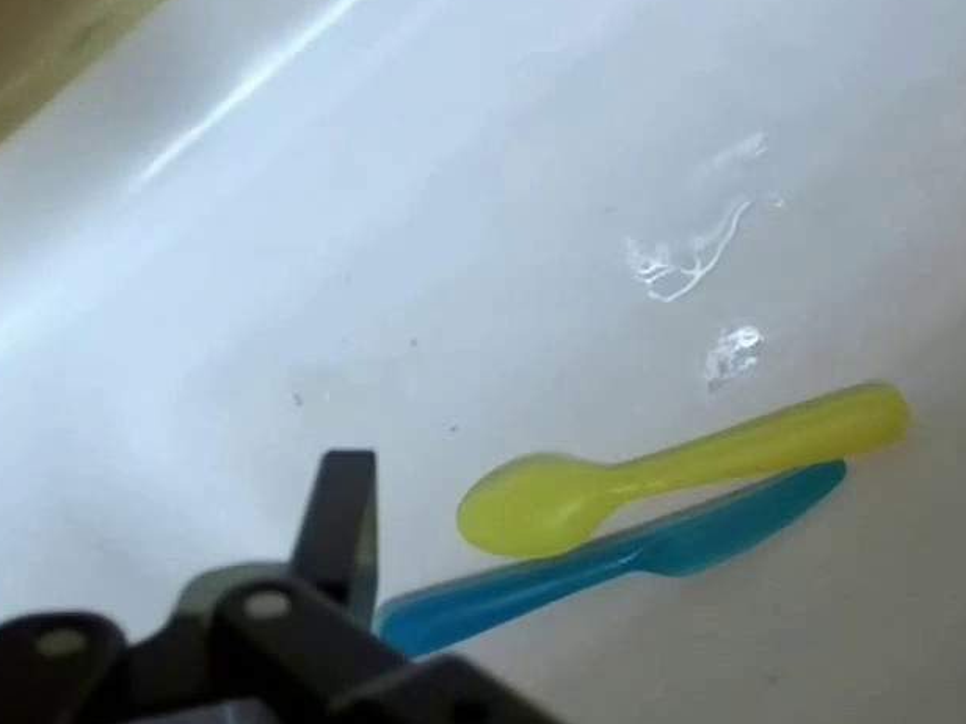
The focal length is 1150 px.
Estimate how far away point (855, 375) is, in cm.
39.2
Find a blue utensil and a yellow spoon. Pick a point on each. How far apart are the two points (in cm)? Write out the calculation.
Blue utensil: at (675, 547), depth ≈ 40.5 cm
Yellow spoon: at (535, 508), depth ≈ 39.2 cm
Offset in the image plane ≈ 5.2 cm
Depth offset = 40.5 - 39.2 = 1.3 cm
Distance = sqrt(offset in the image plane^2 + depth offset^2) = sqrt(5.2^2 + 1.3^2) = 5.4 cm
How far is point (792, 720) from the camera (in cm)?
44.6
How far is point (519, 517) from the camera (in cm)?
39.3
